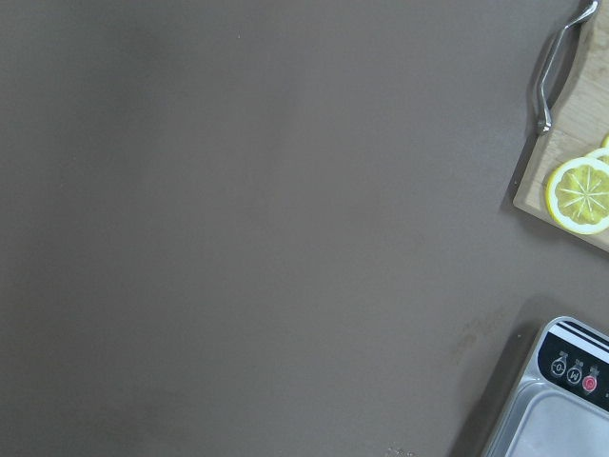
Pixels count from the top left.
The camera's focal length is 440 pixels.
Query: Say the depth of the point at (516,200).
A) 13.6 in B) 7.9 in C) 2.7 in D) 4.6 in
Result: A) 13.6 in
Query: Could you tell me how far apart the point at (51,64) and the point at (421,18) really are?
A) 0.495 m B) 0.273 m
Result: B) 0.273 m
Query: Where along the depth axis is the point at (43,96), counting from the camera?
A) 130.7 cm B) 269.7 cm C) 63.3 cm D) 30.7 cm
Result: D) 30.7 cm
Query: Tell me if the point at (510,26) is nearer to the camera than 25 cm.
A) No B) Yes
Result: A) No
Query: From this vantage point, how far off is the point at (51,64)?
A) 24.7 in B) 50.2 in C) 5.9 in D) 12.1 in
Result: D) 12.1 in
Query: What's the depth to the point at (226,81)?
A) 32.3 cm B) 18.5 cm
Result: A) 32.3 cm
